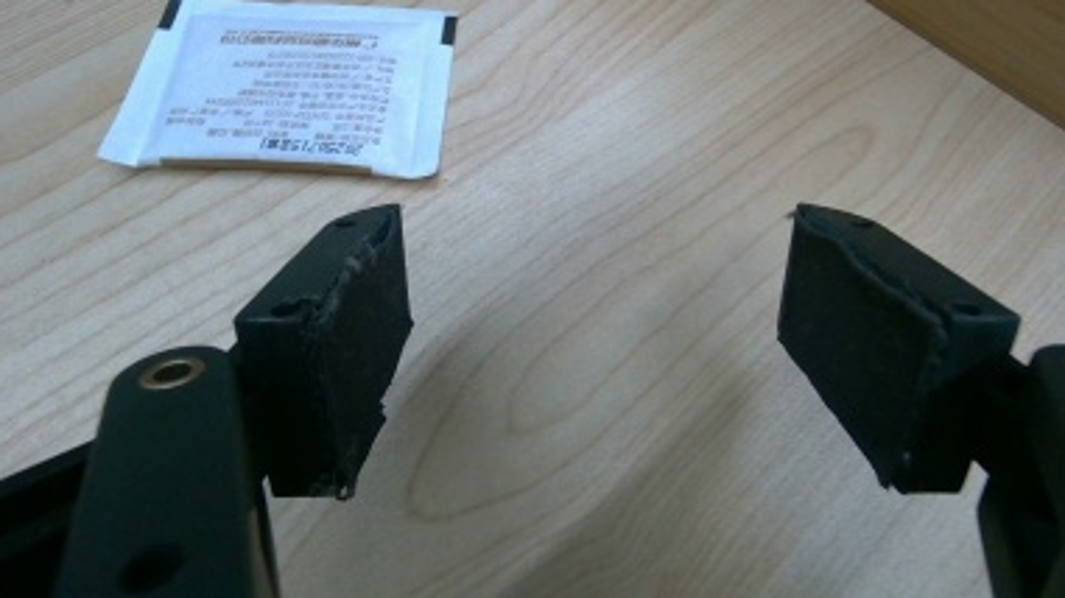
What would the thin white paper tea sachet measure tip to tip?
A. 7.0 centimetres
B. 2.2 centimetres
C. 1.2 centimetres
D. 3.9 centimetres

A. 7.0 centimetres

Give the depth of the thin white paper tea sachet relative to the camera.
A. 4.7 centimetres
B. 2.7 centimetres
C. 8.0 centimetres
D. 13.7 centimetres

D. 13.7 centimetres

